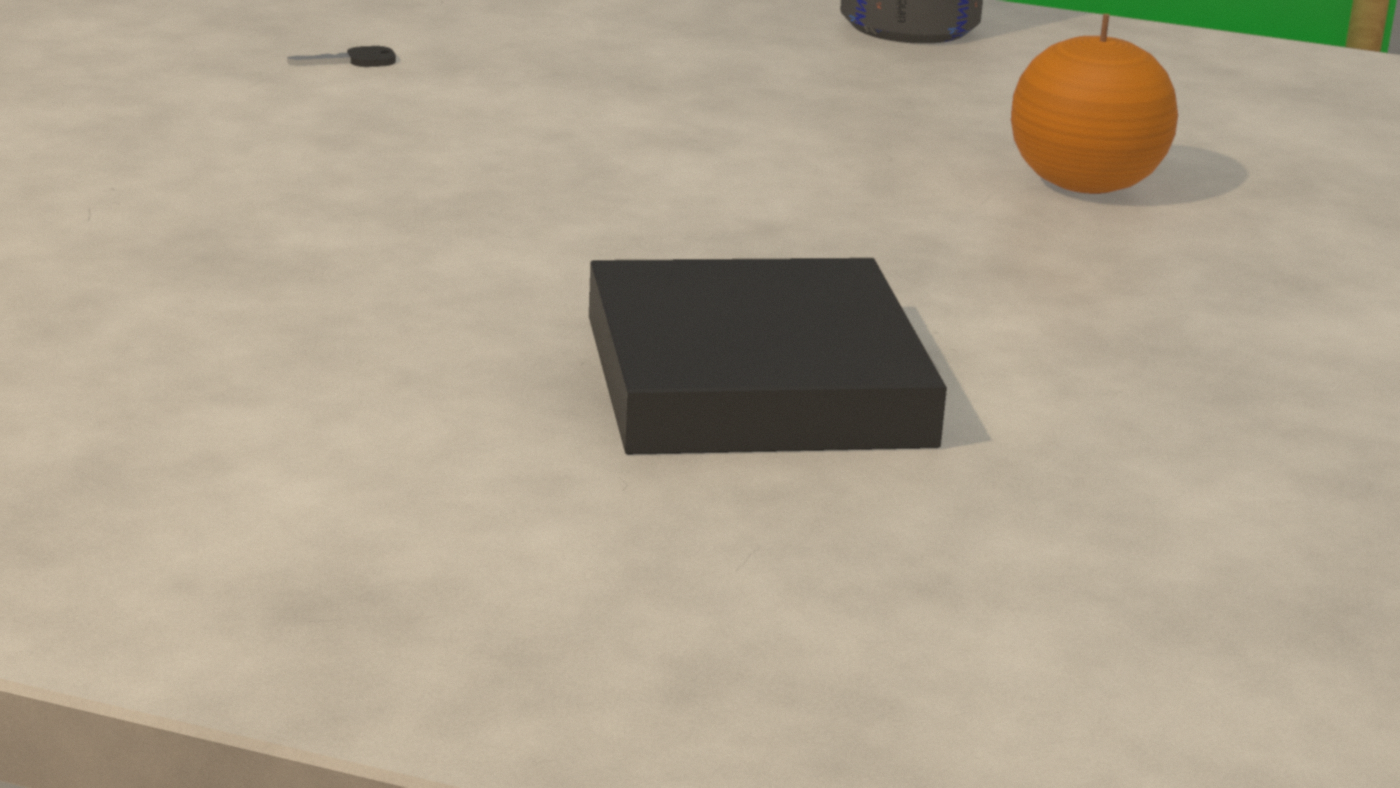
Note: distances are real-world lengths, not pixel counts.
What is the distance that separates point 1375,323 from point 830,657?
12.08 inches

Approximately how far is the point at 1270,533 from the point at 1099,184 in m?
0.257

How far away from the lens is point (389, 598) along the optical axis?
2.063 ft

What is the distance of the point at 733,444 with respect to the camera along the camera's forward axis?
2.341 feet

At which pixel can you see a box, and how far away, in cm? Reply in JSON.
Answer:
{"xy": [761, 357], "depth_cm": 72.7}

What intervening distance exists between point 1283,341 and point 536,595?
0.999 feet

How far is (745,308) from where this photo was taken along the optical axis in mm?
760

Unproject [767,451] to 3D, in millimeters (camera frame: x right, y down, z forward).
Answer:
(20, 17, 717)

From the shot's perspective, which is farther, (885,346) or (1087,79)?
(1087,79)

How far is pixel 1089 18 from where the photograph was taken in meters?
1.155

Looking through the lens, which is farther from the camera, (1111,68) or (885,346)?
(1111,68)

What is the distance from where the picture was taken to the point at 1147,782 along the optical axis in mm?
569

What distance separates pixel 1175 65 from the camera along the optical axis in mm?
1093

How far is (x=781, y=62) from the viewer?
1067 mm

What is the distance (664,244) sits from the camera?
2.833ft

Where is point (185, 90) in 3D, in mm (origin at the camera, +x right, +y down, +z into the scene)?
(-209, -123, 991)

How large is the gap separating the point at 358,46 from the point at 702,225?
237 mm

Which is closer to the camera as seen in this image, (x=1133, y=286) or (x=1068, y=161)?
(x=1133, y=286)
